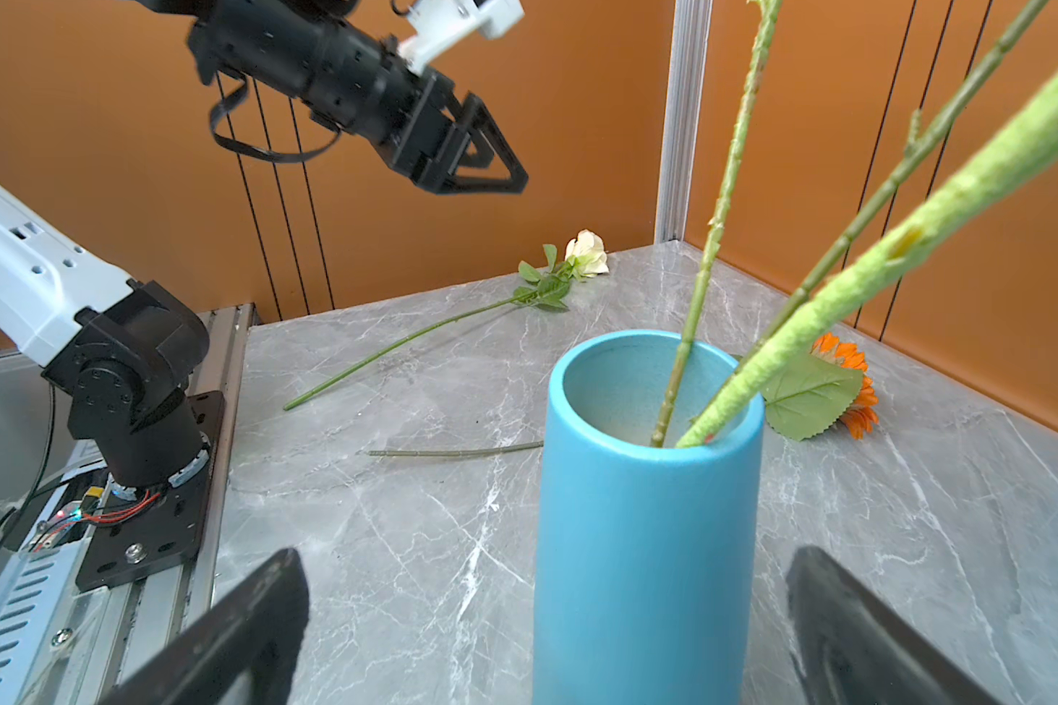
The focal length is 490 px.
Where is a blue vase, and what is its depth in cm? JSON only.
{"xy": [647, 516], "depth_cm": 14.2}
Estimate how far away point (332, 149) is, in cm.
66.8
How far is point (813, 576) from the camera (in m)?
0.085
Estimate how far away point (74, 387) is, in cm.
34.1
